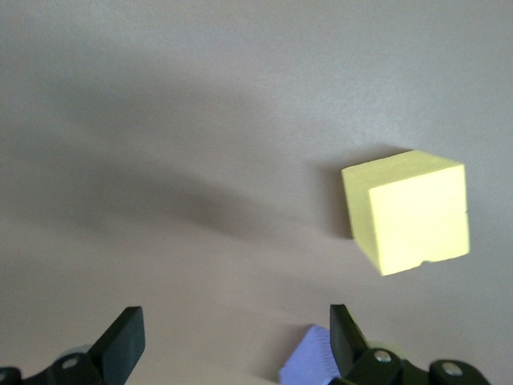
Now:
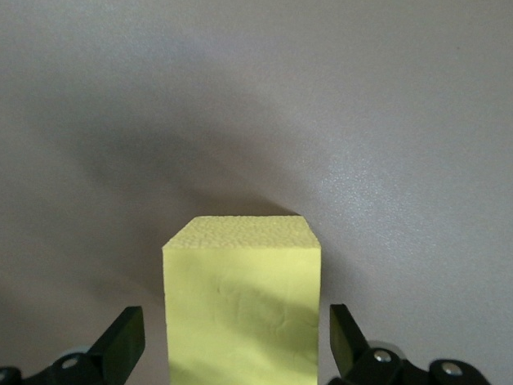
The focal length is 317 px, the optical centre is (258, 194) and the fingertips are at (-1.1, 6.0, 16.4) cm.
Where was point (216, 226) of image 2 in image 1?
[372, 170]
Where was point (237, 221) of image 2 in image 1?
[379, 164]
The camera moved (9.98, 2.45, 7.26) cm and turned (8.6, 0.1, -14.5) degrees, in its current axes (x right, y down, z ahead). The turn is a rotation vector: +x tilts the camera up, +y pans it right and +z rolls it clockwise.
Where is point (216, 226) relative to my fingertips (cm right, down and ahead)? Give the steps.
In image 1: (372, 170)
Lens distortion: small
Without the rotation = (372, 170) rotated by (-8.6, -0.1, 14.5) degrees = (369, 247)
Disparity in x = 369 - 216 = 153 px
Pixels from centre = 369 - 258 = 111 px
Depth = (focal length * move right - pixels from centre * move ahead) / disparity = (317 * 9.98 - 111 * 7.26) / 153 = (3163.66 - 805.86) / 153 = 2357.8 / 153 = 15.4 cm
Right of the camera = (x - centre x) * depth / focal length = (216 - 258) * 15.4 / 317 = -2.0 cm
Down from the camera = (y - centre y) * depth / focal length = (226 - 194) * 15.4 / 317 = 1.6 cm
From the fingertips = (right, down, depth) - fingertips = (-2.0, 1.6, 15.4) - (-1.1, 6.0, 16.4) = (-0.9, -4.4, -1.0) cm
Between the fingers? no
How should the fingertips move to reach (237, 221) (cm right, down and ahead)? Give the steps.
In image 1: (379, 164)
Lens distortion: small
Without the rotation = (379, 164) rotated by (-8.6, -0.1, 14.5) degrees = (377, 242)
Disparity in x = 377 - 237 = 140 px
Pixels from centre = 377 - 258 = 119 px
Depth = (focal length * move right - pixels from centre * move ahead) / disparity = (317 * 9.98 - 119 * 7.26) / 140 = (3163.66 - 863.94) / 140 = 2299.72 / 140 = 16.4 cm
Right of the camera = (x - centre x) * depth / focal length = (237 - 258) * 16.4 / 317 = -1.1 cm
Down from the camera = (y - centre y) * depth / focal length = (221 - 194) * 16.4 / 317 = 1.4 cm
From the fingertips = (right, down, depth) - fingertips = (-1.1, 1.4, 16.4) - (-1.1, 6.0, 16.4) = (0.0, -4.6, 0.0) cm
Between the fingers? no
